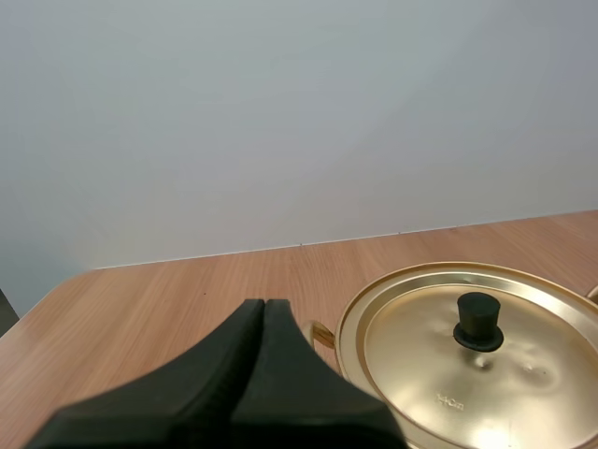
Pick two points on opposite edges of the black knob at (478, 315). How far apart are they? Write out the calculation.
True size ≈ 3.3 cm
Opposite edges: (478, 292), (478, 351)
Size in pixels = 351 - 292 = 59 px
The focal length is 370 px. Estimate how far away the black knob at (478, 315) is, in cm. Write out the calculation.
Depth = focal length × true size / size in pixels = 370 × 3.3 / 59 = 20.7 cm
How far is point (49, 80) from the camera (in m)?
0.409
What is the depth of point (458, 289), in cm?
27.6
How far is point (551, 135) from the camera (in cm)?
45.4
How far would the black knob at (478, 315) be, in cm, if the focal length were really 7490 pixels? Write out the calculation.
Depth = focal length × true size / size in pixels = 7490 × 3.3 / 59 = 418.9 cm
